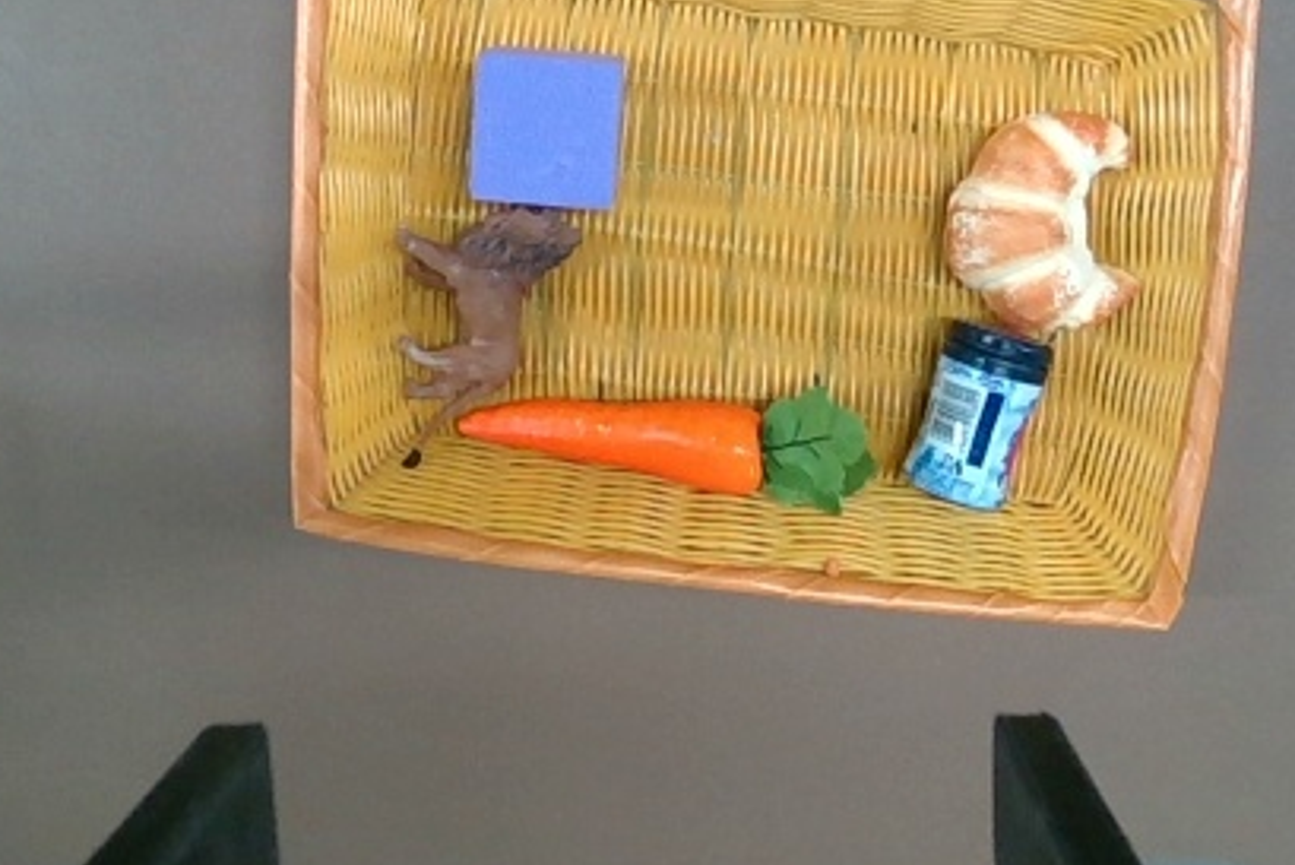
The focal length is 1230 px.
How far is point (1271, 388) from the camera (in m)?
0.576
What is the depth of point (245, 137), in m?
0.565
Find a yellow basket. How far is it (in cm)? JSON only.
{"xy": [334, 226], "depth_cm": 51.6}
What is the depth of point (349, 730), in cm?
60.0
